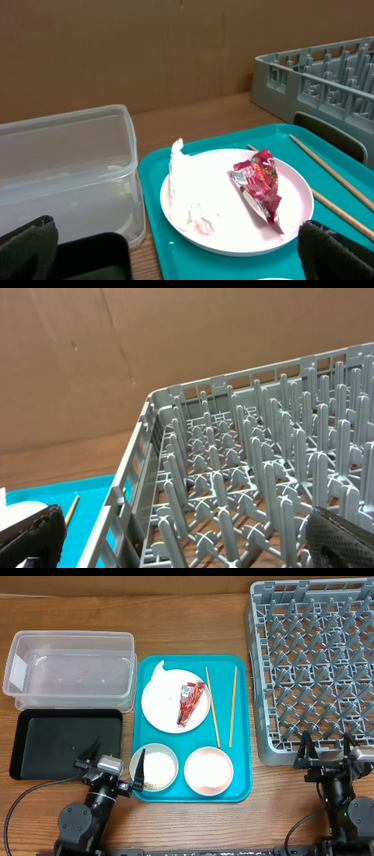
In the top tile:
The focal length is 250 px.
The estimated distance from the brown cardboard wall at [85, 54] to the spot at pixel [36, 100] is 5.8 inches.
From the lens, the brown cardboard wall at [85, 54] is about 20.5 inches away.
As for the spot at pixel [361, 35] and the spot at pixel [16, 12], the farther away is the spot at pixel [361, 35].
The 3D distance between the spot at pixel [361, 35] and the spot at pixel [141, 39] comes to 24.8 inches.
The photo places the spot at pixel [36, 100] at a depth of 21.0 inches.
The spot at pixel [290, 130] appears at a camera distance of 18.4 inches.
The real-world distance between the spot at pixel [16, 12] and the spot at pixel [4, 249] is approximately 21.2 inches.
